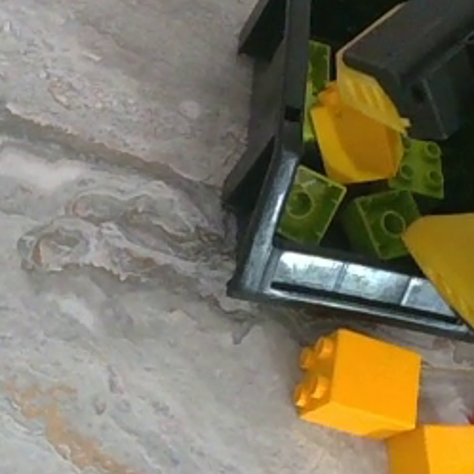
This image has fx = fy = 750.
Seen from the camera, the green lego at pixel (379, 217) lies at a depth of 34.7 centimetres.
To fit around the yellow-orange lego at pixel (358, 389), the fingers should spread 4.8 centimetres.
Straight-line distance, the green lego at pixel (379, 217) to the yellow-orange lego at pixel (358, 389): 8.4 centimetres.
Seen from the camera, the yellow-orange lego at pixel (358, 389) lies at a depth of 29.6 centimetres.
